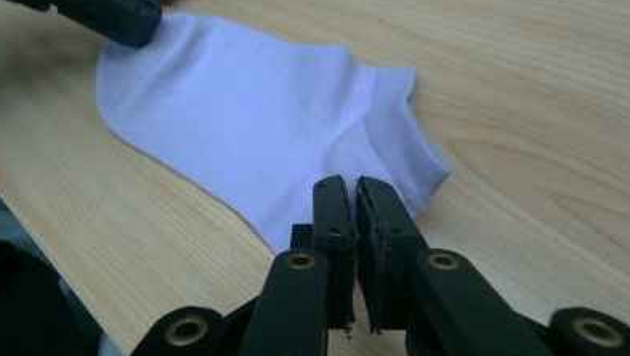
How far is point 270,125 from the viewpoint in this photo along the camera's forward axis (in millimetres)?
148

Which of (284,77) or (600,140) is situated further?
(284,77)

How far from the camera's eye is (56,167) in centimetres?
16.3

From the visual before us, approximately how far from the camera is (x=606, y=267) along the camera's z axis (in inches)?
4.11

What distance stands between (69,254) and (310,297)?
5.01 inches

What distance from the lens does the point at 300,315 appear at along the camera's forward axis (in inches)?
2.19

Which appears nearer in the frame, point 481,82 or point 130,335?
point 130,335

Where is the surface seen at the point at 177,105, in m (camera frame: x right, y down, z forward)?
(-0.065, -0.034, 0.164)

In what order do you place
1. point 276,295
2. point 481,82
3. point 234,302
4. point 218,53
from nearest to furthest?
point 276,295 < point 234,302 < point 481,82 < point 218,53

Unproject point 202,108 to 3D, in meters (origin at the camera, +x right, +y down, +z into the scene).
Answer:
(-0.051, -0.032, 0.161)

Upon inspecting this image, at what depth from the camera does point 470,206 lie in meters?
0.120

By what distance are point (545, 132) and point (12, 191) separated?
0.229 meters

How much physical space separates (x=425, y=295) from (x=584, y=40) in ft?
0.476

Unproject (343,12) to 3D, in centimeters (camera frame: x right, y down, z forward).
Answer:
(1.5, -8.4, 17.6)

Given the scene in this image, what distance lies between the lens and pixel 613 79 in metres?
0.133

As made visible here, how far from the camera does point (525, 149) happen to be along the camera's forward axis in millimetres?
126

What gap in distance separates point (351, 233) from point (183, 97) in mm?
122

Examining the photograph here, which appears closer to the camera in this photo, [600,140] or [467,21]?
[600,140]

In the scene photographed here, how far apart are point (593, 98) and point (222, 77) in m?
0.155

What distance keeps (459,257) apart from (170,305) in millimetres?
101

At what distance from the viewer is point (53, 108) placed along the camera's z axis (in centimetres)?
18.2

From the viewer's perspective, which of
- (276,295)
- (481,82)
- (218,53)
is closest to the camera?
(276,295)

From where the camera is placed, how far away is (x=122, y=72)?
18.1cm
